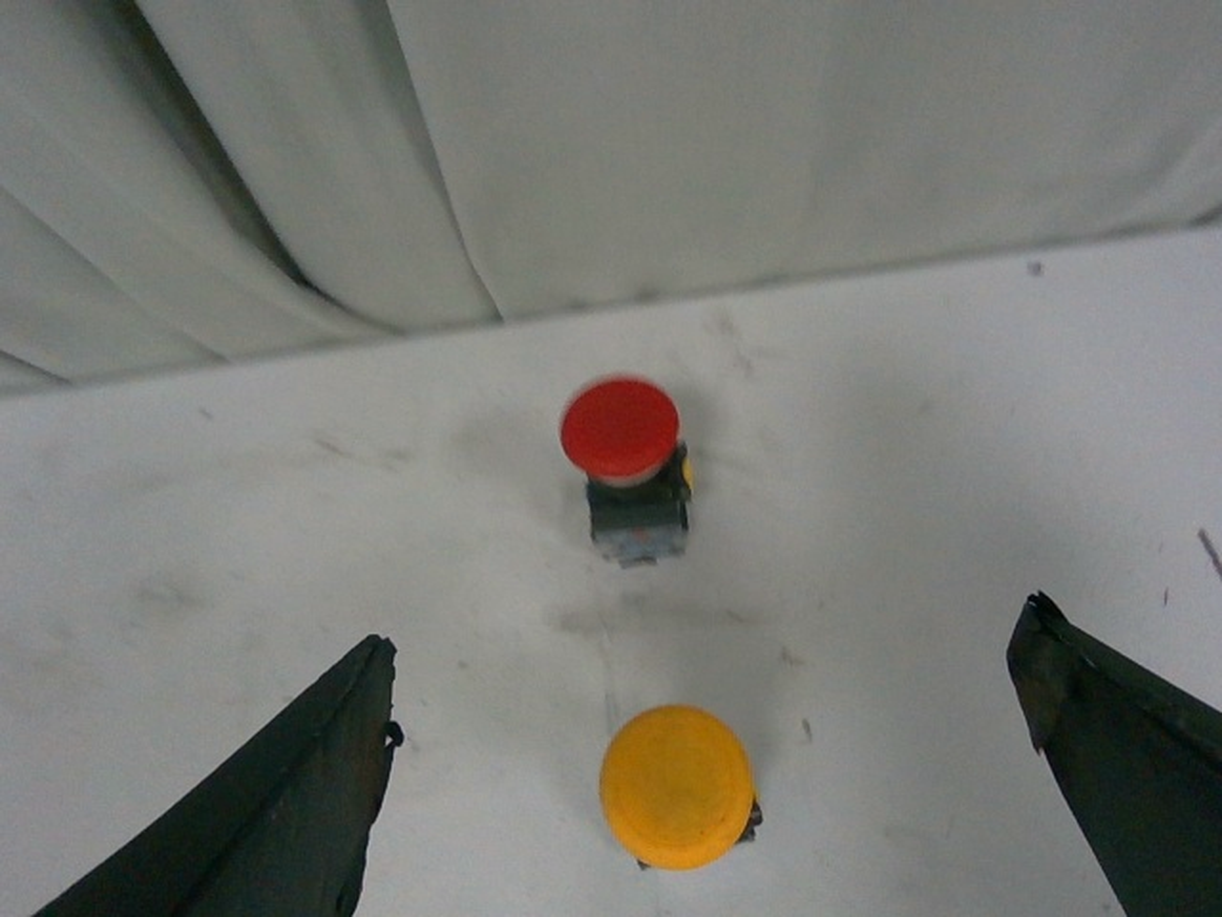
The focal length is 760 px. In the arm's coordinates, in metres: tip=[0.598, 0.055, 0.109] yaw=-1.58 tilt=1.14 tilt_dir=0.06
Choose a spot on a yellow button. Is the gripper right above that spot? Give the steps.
Yellow button: at (678, 784)
Spot straight below the gripper: (706, 801)
Error right in the image: about -0.007 m
Error up in the image: about 0.004 m
Image right, in the arm's axes = (cos(yaw), sin(yaw)) = (cos(-1.58), sin(-1.58)) = (-0.009, -1.000)
Image up, in the arm's axes = (-sin(yaw), cos(yaw)) = (1.000, -0.009)
Move = error right * image right + error up * image up = -0.007 * (-0.009, -1.000) + 0.004 * (1.000, -0.009) = (0.004, 0.007) m
New position = tip + move = (0.598, 0.055) + (0.004, 0.007) = (0.602, 0.062) m
Length of the move = sqrt(0.004^2 + 0.007^2) = 0.008 m
Lined up (within 0.02 m)? 0.008 < 0.02, so yes
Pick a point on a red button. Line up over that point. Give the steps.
Red button: at (625, 465)
Spot straight below the gripper: (706, 801)
Error right in the image: about -0.019 m
Error up in the image: about 0.097 m
Image right, in the arm's axes = (cos(yaw), sin(yaw)) = (cos(-1.58), sin(-1.58)) = (-0.009, -1.000)
Image up, in the arm's axes = (-sin(yaw), cos(yaw)) = (1.000, -0.009)
Move = error right * image right + error up * image up = -0.019 * (-0.009, -1.000) + 0.097 * (1.000, -0.009) = (0.097, 0.018) m
New position = tip + move = (0.598, 0.055) + (0.097, 0.018) = (0.695, 0.073) m
Length of the move = sqrt(0.097^2 + 0.018^2) = 0.099 m
Lined up before the move (within 0.02 m)? 0.099 >= 0.02, so no
